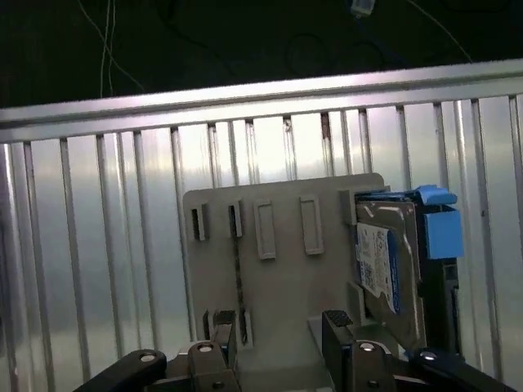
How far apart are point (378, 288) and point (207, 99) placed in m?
0.245

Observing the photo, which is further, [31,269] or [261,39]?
[261,39]

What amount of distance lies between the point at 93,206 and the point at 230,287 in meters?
0.170

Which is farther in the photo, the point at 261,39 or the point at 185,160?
the point at 261,39

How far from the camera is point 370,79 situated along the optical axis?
33.8 cm

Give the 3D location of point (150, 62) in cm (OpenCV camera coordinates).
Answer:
(-39.2, -49.1, 115.3)

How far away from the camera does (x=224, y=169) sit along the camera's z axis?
34.2 centimetres

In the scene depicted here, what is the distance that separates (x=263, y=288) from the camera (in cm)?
33.3

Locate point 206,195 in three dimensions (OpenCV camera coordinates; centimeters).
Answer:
(-5.5, -0.5, 33.4)

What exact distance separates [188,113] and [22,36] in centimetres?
123.3

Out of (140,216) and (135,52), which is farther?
(135,52)

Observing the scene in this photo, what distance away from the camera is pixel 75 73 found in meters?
1.155

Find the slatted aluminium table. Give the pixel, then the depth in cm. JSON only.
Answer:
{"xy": [82, 244], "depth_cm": 34.2}

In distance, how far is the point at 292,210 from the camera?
33.1 centimetres

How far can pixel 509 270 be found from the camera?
1.110 feet

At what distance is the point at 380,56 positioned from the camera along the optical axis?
3.757ft

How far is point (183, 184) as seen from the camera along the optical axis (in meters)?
0.342

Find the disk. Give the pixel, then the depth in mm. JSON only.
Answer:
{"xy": [391, 263], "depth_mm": 224}

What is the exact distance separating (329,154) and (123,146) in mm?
219
